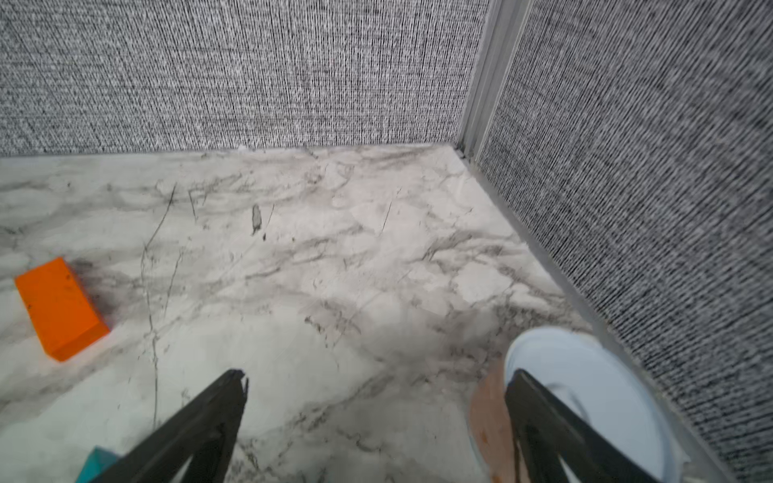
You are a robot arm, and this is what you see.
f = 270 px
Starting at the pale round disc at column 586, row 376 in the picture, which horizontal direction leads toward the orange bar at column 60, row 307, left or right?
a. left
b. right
a
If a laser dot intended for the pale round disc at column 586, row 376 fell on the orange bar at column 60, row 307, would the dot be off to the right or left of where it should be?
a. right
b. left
b
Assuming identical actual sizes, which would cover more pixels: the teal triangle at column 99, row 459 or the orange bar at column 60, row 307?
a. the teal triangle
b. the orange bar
a
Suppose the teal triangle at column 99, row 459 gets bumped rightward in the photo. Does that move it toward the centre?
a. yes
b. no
a
